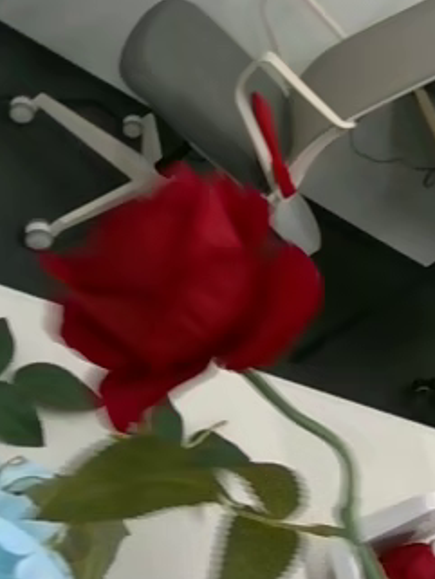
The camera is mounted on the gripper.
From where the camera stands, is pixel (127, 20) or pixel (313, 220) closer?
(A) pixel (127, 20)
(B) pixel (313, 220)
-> (A)
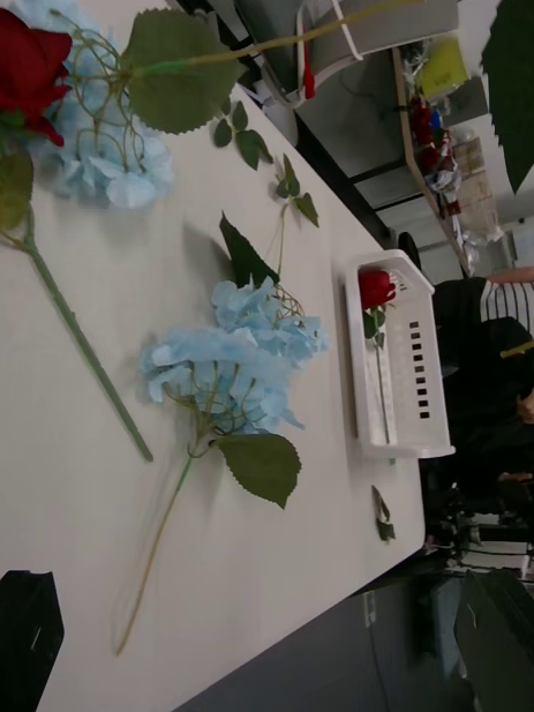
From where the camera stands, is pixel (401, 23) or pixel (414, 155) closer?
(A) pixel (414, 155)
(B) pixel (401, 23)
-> (B)
